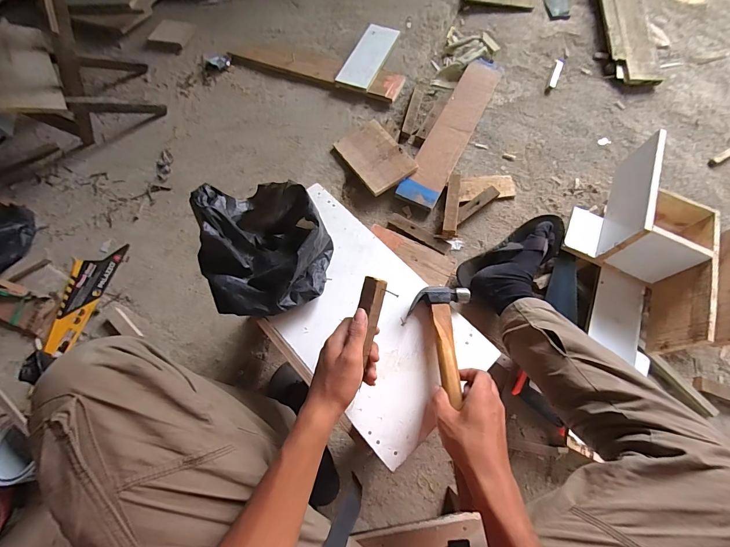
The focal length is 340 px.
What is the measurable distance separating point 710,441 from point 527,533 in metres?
0.263

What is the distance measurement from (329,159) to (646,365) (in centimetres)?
87.7

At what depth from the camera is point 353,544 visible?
40.0 cm

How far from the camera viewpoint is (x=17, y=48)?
861 mm

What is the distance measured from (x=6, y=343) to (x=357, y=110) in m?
1.046

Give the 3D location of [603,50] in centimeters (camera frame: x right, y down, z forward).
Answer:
(75.6, -70.7, 106.7)

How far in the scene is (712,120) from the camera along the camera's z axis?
0.955 m

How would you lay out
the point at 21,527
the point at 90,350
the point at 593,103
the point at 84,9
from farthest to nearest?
the point at 84,9
the point at 593,103
the point at 21,527
the point at 90,350

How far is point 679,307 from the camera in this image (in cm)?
64.7

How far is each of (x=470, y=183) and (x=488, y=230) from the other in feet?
0.455

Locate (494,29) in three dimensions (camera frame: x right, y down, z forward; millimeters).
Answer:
(430, -810, 1116)

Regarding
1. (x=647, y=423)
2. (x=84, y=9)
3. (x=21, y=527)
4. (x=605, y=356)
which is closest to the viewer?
(x=647, y=423)

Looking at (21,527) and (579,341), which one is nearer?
(579,341)

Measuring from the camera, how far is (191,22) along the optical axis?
1.176 m

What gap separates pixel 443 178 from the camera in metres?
0.892

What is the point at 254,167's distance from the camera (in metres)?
0.934

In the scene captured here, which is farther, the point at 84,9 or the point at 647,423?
the point at 84,9

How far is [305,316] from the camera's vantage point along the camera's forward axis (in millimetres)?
522

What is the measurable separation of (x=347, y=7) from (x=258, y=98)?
1.579 ft

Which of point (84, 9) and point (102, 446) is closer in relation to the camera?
point (102, 446)

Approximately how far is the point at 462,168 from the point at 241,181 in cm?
60.6

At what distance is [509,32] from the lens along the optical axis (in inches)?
43.96

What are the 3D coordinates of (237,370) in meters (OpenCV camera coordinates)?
(-0.282, 0.214, 0.742)
